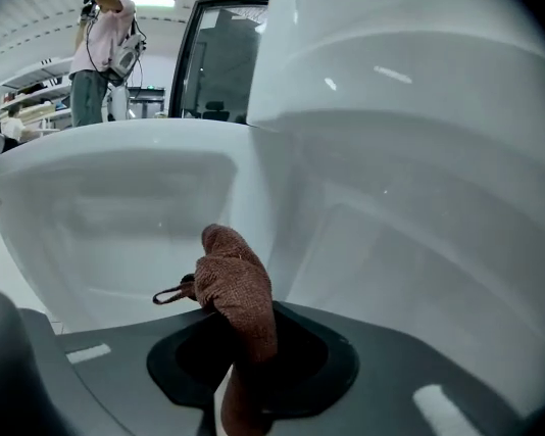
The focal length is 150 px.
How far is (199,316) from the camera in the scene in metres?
0.067

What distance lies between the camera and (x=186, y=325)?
0.055 meters

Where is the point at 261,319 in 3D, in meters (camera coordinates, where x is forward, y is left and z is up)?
(0.073, 0.005, -0.055)

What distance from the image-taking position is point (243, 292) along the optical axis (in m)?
0.077

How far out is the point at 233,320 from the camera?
70mm

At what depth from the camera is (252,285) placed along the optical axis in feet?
0.264

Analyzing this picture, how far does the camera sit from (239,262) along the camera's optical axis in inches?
3.47

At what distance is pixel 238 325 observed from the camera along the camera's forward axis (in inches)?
2.75

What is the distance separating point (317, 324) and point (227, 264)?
0.058 meters

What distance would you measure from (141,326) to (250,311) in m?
0.055

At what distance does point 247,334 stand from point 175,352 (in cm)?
4.0

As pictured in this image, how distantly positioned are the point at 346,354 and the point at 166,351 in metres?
0.068

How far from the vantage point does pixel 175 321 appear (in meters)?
0.058

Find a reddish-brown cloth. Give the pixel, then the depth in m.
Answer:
[234, 285], 0.078 m

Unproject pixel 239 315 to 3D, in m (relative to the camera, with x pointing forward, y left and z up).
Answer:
(0.071, 0.017, -0.051)
